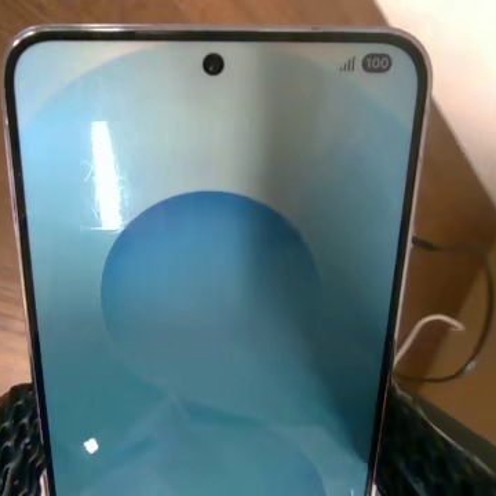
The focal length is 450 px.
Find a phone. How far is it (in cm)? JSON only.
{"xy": [214, 143], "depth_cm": 7.7}
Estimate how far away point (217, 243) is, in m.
0.081
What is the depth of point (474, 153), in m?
0.655
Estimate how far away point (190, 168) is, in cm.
7.8
